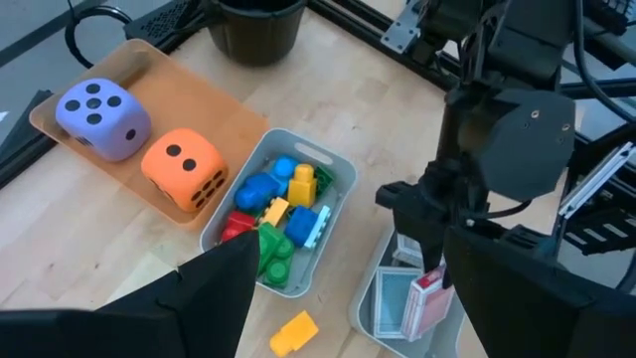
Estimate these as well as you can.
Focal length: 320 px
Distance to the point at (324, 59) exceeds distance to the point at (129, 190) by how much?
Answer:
About 16.1 cm
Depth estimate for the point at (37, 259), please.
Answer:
About 39.4 cm
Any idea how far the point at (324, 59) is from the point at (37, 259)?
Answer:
About 52.9 cm
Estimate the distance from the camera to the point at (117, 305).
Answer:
About 6.1 cm
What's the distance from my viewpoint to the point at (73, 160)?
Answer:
About 44.8 cm
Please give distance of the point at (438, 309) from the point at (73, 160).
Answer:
About 52.5 cm
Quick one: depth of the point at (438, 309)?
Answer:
About 38.0 cm
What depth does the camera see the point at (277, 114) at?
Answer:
About 54.1 cm
